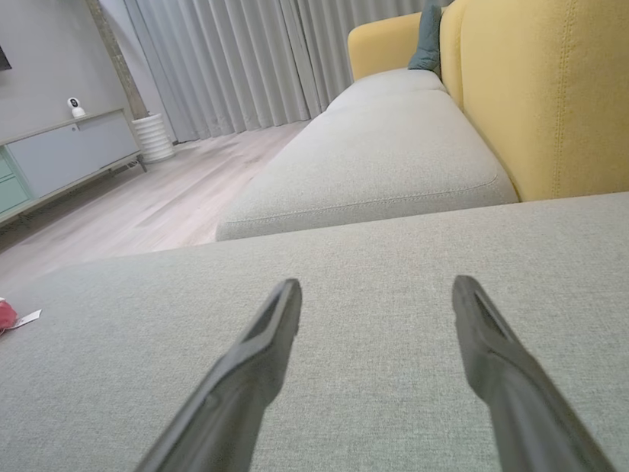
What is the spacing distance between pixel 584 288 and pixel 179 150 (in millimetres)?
4000

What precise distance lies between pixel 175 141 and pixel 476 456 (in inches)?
179.70

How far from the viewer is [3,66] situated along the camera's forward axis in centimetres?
259.3

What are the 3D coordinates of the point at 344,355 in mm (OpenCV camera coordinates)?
(21, 83, 255)

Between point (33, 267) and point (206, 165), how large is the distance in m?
1.35

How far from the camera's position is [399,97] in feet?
4.51

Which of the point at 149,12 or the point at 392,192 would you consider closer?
the point at 392,192

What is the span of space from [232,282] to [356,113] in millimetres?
954

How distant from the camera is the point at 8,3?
2733 millimetres

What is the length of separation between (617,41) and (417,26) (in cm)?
233.5

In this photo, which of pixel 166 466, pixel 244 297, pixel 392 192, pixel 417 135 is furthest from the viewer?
pixel 417 135

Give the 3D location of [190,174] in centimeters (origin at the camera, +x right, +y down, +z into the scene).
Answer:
(-85.1, -42.5, 280.4)

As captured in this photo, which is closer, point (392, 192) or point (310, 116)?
point (392, 192)

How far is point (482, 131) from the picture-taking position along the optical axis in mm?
932

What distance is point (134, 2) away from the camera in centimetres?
379.6

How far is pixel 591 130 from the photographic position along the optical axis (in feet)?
1.50

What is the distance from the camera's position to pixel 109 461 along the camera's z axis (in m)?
0.24

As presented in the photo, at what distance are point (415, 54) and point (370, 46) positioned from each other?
0.43 metres

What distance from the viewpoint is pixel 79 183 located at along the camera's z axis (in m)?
2.66

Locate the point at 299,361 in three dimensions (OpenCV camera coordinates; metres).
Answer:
(-0.011, 0.088, 0.263)

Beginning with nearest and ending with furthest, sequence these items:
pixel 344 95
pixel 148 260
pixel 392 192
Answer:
pixel 148 260 → pixel 392 192 → pixel 344 95

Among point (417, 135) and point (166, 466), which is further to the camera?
point (417, 135)

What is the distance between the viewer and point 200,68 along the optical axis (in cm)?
392.1
